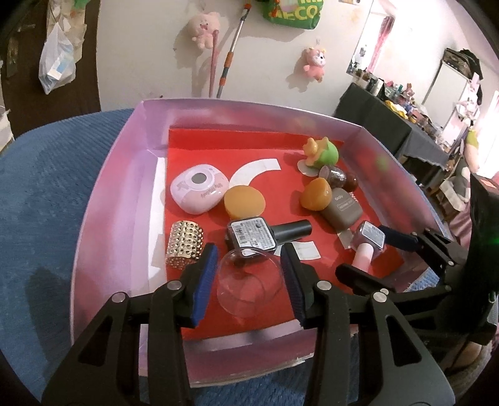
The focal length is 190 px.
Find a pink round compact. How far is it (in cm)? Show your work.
Pixel: (198, 189)
Edges: (178, 205), (220, 171)
Size in pixels = sqrt((220 - 178)**2 + (205 - 171)**2) = 54 px
Physical size ~ 4.9 cm
Depth = focal length * physical size / size in pixels = 190 * 4.9 / 54 = 17.2 cm
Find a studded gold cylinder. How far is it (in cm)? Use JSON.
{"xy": [186, 234], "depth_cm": 13.4}
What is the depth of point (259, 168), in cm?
22.8
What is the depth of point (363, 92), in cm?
108.0
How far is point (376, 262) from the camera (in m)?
0.170
